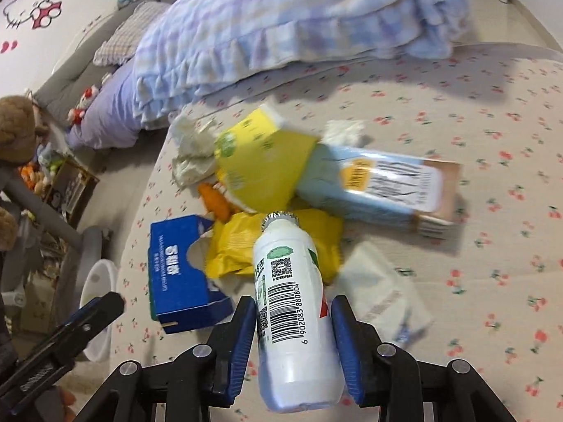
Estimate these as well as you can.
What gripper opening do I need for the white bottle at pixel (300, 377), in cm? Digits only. 3.2
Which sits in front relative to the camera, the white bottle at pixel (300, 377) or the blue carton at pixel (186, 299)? white bottle
